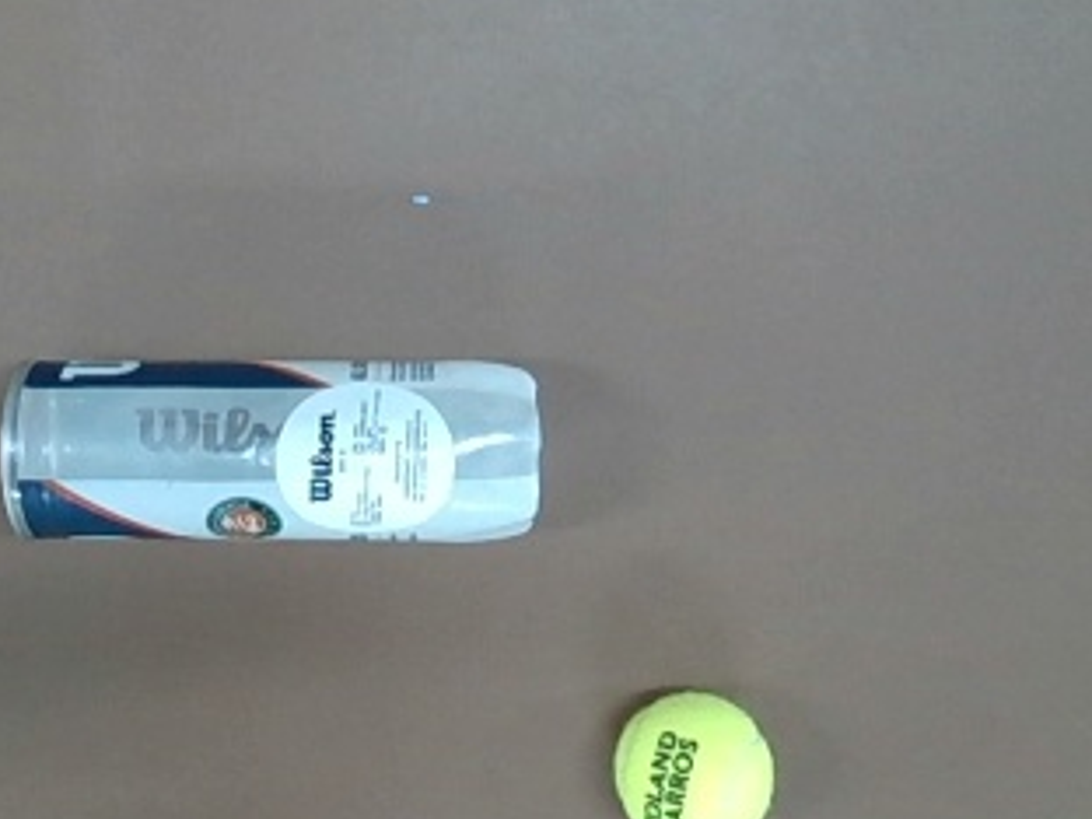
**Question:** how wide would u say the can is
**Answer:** 7.0 cm

